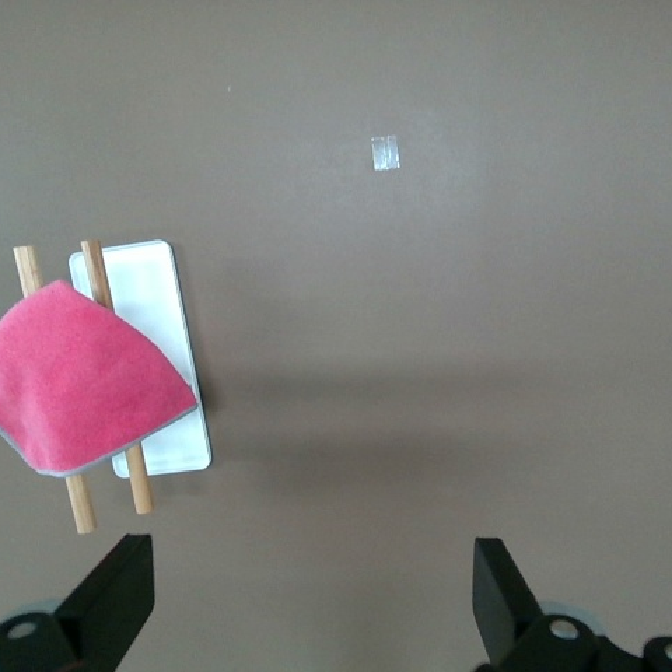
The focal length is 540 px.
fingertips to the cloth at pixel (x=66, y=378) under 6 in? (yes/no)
No

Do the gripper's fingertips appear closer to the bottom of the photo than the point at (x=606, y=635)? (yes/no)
No

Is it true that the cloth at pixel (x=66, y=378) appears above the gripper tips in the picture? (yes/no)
Yes

